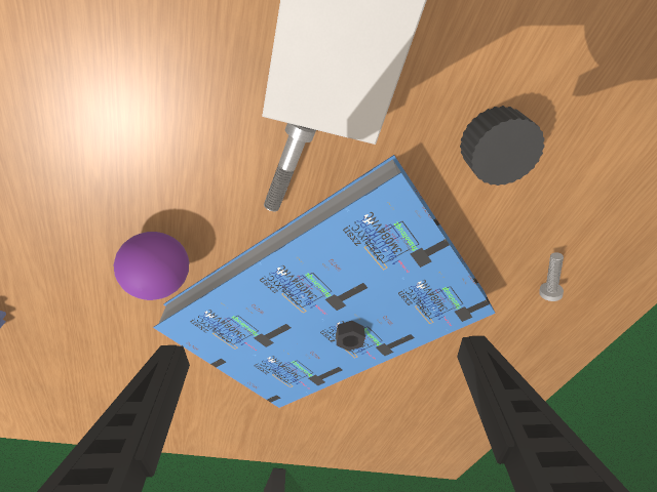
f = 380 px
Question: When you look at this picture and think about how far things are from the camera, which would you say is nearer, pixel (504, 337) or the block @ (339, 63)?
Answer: the block @ (339, 63)

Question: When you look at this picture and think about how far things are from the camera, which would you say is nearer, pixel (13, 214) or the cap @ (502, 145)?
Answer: the cap @ (502, 145)

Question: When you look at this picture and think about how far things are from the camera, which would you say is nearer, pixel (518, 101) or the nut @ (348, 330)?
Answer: pixel (518, 101)

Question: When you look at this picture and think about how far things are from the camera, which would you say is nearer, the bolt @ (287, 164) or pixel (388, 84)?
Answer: pixel (388, 84)

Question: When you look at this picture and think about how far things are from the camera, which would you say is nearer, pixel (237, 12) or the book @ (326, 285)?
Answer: pixel (237, 12)

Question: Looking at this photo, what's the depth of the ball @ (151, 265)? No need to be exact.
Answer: approx. 0.22 meters

